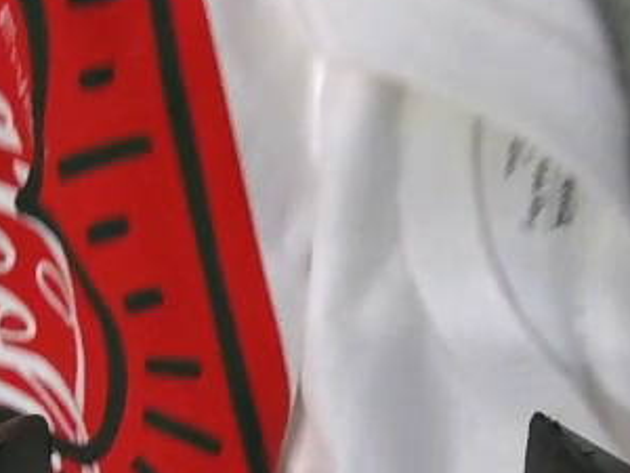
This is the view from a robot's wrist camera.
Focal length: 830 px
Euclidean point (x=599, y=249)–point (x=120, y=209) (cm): 13.7
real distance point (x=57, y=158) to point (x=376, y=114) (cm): 9.7
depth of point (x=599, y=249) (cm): 22.0
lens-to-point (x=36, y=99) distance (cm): 25.2
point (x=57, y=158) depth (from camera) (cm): 25.2
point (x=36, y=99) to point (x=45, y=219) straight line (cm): 3.6
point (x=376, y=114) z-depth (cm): 23.3
